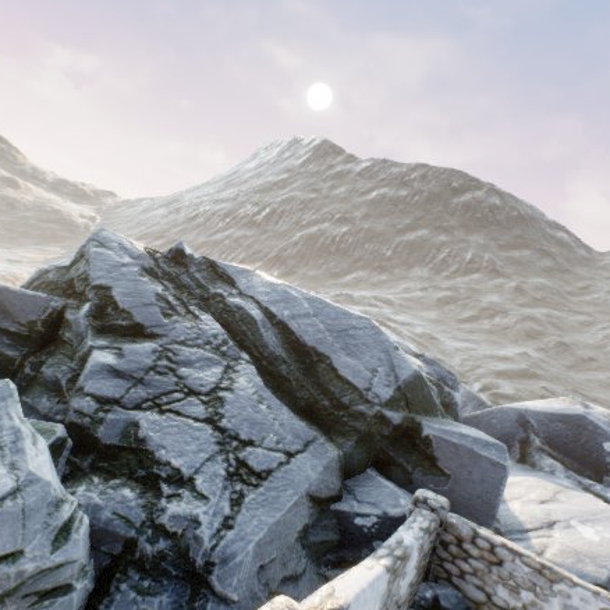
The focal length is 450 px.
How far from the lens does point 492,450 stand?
12.3 metres

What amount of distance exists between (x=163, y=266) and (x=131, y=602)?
9.91 meters

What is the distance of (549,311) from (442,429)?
2378 inches

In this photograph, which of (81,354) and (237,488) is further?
(81,354)

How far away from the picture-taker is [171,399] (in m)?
10.1

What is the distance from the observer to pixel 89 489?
839 centimetres

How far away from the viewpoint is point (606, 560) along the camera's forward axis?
10.9 m

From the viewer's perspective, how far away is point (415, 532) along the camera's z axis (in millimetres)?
8670

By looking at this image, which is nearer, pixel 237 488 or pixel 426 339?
pixel 237 488

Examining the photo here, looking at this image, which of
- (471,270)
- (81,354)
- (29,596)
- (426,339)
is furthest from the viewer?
(471,270)

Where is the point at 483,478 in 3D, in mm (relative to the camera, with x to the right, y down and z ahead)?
(4605, 4520, 12037)

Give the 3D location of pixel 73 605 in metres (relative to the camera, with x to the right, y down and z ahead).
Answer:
(-3.72, 4.80, 6.89)

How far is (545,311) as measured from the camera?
6447cm

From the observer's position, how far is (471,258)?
79.1 meters

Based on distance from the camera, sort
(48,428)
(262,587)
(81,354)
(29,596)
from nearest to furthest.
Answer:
(29,596)
(262,587)
(48,428)
(81,354)

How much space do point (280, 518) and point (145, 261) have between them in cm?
928

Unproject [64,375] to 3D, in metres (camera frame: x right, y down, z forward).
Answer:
(-6.14, 1.80, 10.92)

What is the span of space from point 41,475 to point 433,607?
7.98 metres

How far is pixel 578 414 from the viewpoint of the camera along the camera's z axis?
1739cm

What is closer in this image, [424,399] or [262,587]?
[262,587]

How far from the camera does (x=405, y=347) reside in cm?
1627

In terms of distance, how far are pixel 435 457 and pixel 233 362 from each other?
5916 millimetres

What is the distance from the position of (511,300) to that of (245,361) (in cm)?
6323
